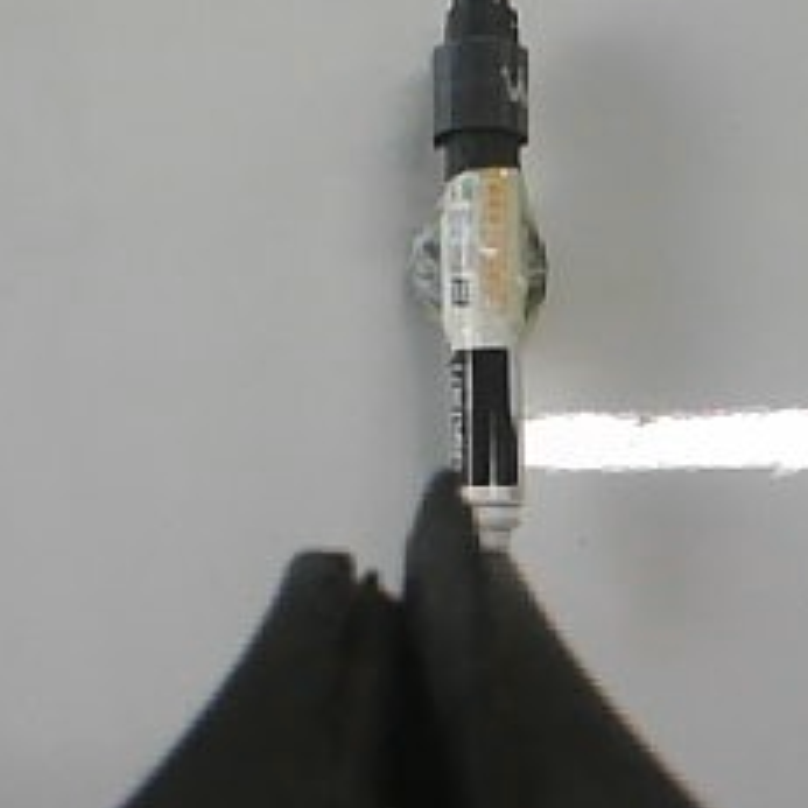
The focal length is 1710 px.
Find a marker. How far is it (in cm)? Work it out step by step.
Pixel: (480, 257)
Endpoints: (414, 269), (543, 269)
Size in the image = 543 − 414 = 129 px
Real size ≈ 2.9 cm
Depth = focal length × real size ÷ size in the image = 1710 × 2.9 ÷ 129 = 38.4 cm
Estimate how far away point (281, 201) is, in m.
0.383
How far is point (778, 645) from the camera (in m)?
0.367
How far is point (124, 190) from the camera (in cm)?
38.3
